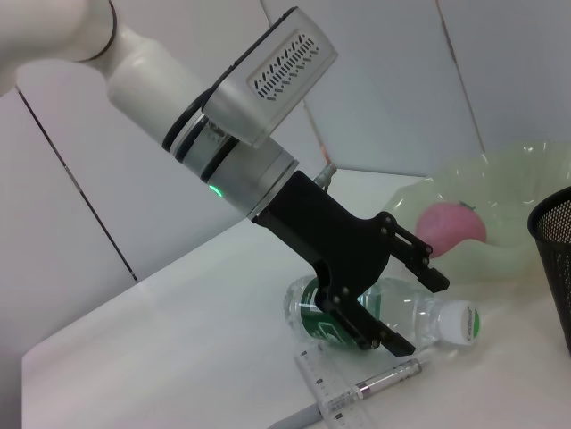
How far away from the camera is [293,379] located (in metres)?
0.481

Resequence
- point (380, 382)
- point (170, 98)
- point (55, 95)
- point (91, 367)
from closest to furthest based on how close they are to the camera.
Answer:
1. point (170, 98)
2. point (380, 382)
3. point (91, 367)
4. point (55, 95)

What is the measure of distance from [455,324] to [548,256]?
4.49 inches

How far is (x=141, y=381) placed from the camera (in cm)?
59.1

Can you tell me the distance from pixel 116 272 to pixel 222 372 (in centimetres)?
42.1

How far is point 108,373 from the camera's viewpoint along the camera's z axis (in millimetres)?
641

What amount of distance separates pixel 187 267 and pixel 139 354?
8.55 inches

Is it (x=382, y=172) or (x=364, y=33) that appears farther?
(x=382, y=172)

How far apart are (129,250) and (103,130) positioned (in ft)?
0.651

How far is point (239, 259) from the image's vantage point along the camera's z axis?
2.597 feet

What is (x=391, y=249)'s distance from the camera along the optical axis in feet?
1.262

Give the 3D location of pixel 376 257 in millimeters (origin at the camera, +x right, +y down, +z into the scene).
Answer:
(60, 29, 377)

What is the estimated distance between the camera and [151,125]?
0.363 meters

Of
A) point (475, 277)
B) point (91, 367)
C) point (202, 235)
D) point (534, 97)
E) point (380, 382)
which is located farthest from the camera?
point (202, 235)

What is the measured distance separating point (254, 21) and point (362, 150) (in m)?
0.287

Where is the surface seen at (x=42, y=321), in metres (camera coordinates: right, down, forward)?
(-0.383, 0.162, 0.838)

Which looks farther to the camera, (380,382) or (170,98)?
(380,382)

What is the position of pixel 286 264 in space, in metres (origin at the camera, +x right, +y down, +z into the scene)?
(-0.006, 0.063, 0.706)

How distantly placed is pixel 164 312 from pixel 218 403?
262 mm

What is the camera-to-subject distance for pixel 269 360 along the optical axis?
522 millimetres

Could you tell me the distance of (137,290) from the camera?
0.851 metres

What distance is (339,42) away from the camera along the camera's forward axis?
787 mm

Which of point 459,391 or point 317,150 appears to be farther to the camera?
point 317,150
